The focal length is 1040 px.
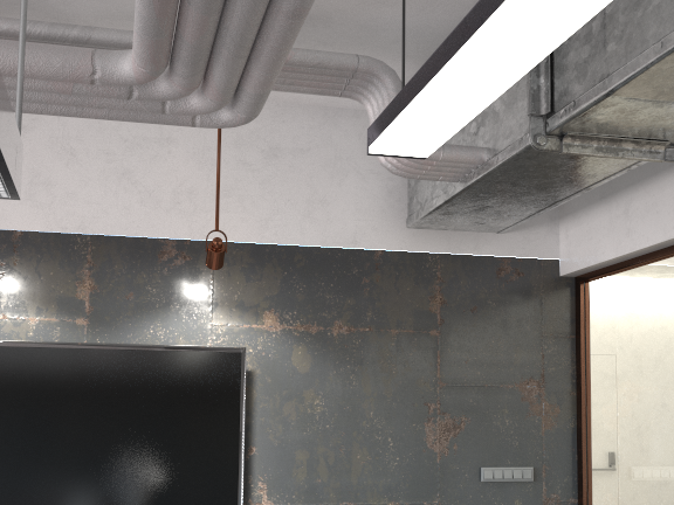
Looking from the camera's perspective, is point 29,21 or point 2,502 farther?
point 2,502

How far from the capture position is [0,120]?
293 cm

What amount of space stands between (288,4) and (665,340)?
9.44 feet

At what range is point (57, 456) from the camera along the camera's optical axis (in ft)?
17.2

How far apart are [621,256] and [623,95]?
2.00 m

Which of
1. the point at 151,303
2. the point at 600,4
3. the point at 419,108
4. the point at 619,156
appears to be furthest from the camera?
the point at 151,303

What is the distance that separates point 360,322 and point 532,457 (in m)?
1.28

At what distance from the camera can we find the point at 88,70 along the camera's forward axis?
12.8 ft

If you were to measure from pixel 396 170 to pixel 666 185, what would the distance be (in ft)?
4.30

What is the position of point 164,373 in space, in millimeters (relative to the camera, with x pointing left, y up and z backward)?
(891, -629, -5411)

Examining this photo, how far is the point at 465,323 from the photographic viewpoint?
19.5ft

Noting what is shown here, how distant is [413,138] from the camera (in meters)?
3.33

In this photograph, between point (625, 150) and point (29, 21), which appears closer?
point (625, 150)

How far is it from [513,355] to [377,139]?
113 inches

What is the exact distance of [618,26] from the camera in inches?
138

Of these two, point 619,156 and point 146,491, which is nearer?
point 619,156

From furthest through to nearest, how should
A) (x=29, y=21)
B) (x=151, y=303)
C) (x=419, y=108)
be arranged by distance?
(x=151, y=303) → (x=29, y=21) → (x=419, y=108)

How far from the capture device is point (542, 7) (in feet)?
7.50

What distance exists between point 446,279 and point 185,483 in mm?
1851

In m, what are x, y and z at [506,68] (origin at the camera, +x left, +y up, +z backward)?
(-0.43, 0.47, -2.67)

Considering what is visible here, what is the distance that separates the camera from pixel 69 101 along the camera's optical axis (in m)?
4.20

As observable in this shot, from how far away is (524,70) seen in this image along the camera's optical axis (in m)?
2.68

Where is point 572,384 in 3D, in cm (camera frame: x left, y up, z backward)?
(-139, -77, -602)
